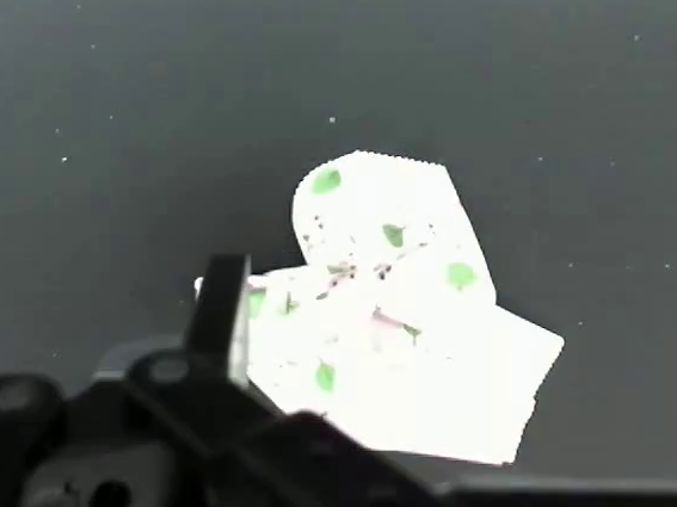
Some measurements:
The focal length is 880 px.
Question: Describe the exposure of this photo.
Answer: The bright areas are overexposed, washing out much of the detail in the white regions.

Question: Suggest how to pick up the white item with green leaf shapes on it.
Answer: Pinch an edge or corner and lift

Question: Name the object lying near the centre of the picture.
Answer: A white cloth with a leafy print

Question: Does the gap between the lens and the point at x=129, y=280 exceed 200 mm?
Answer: yes

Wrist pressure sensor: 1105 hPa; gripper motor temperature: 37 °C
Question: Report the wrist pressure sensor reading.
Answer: 1105 hPa

